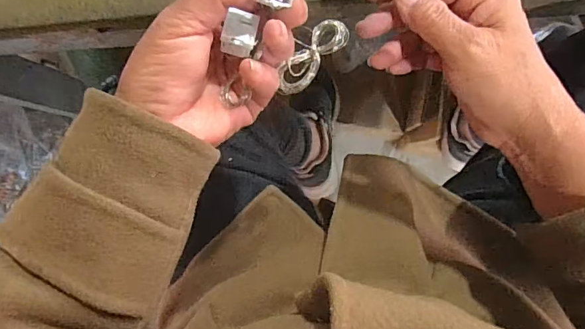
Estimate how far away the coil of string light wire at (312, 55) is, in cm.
26.7
